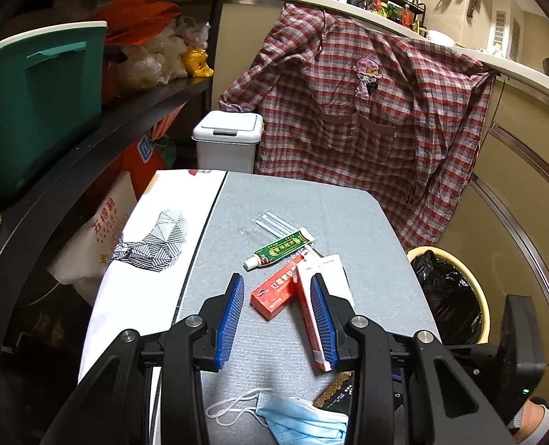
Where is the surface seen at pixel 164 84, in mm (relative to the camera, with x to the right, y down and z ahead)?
(-295, -368, 469)

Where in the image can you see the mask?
[300,421]

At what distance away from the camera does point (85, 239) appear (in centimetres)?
24.6

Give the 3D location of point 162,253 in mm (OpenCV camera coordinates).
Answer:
(-156, 44, 286)

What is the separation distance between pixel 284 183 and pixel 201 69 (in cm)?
51.0

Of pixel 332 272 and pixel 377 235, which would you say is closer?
pixel 332 272

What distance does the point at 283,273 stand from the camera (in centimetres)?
27.2

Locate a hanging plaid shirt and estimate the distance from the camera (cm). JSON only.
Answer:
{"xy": [369, 130], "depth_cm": 67.9}

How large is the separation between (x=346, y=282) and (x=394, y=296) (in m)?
0.138

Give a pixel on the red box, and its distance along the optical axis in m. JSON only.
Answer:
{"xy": [278, 291], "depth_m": 0.251}

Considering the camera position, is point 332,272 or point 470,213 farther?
point 470,213

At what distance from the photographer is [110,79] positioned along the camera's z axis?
0.288 metres

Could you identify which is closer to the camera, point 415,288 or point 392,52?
point 415,288

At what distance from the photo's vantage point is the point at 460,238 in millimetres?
501

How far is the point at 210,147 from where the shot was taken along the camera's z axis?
58.2cm

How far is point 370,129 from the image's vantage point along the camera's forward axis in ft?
2.209

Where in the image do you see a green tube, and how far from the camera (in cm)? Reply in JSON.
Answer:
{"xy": [278, 249], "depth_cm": 31.9}

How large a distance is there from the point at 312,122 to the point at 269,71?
0.835ft

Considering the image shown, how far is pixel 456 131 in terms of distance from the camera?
1.521ft

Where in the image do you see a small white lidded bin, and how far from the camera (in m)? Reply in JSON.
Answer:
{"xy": [227, 138], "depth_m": 0.557}

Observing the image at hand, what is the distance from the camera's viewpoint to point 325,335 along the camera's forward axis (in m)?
0.078

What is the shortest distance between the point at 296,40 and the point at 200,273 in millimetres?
712
